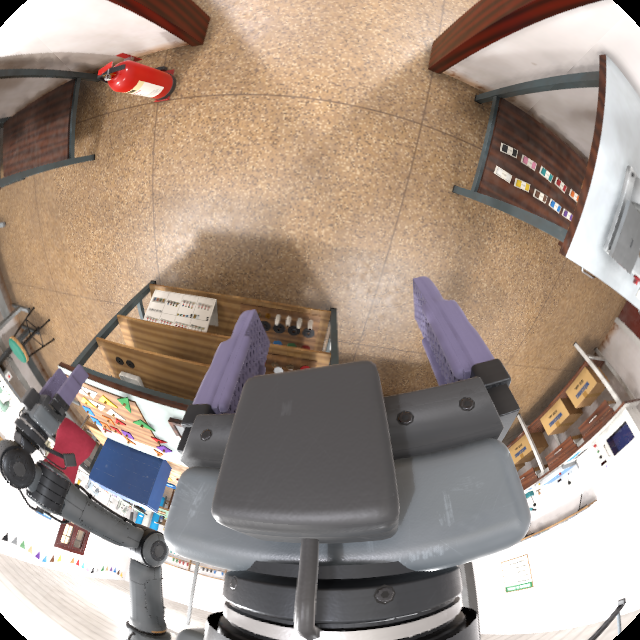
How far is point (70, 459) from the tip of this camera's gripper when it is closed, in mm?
508

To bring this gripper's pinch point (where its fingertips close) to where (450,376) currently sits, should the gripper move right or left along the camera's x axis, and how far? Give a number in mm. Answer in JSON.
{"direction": "right", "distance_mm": 44}

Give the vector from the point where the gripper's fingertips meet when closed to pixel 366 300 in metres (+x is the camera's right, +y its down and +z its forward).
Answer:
(0.253, -0.106, 1.305)

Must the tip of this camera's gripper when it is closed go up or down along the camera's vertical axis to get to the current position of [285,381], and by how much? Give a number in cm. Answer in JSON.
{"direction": "down", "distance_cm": 1.8}

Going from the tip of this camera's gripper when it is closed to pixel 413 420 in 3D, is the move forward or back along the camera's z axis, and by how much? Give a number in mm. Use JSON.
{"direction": "back", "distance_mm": 96}

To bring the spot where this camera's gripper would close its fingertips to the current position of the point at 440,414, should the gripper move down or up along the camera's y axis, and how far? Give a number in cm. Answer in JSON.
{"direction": "down", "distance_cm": 2.9}

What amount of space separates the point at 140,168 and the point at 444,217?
64.72 inches

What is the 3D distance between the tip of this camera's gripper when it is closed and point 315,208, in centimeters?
115.1

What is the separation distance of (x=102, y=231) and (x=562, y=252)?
2180 mm

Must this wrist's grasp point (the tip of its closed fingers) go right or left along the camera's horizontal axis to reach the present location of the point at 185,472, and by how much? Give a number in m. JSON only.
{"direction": "left", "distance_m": 0.050}

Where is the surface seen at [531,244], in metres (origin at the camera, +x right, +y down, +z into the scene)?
(1.291, -0.461, 1.183)

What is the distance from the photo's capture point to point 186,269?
137.2 centimetres

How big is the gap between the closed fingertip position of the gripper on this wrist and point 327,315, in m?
1.27

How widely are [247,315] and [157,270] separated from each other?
5.183 feet

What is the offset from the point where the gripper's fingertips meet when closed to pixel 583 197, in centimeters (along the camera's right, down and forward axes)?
(61.6, -28.6, 18.4)

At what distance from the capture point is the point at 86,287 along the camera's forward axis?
1440mm

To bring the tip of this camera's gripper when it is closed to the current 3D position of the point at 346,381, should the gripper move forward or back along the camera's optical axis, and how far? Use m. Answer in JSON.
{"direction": "back", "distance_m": 0.107}

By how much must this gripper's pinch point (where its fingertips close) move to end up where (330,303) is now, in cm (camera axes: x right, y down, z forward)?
(5.0, -8.9, 132.4)

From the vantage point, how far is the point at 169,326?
108.9cm

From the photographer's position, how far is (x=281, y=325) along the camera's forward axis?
1466 millimetres
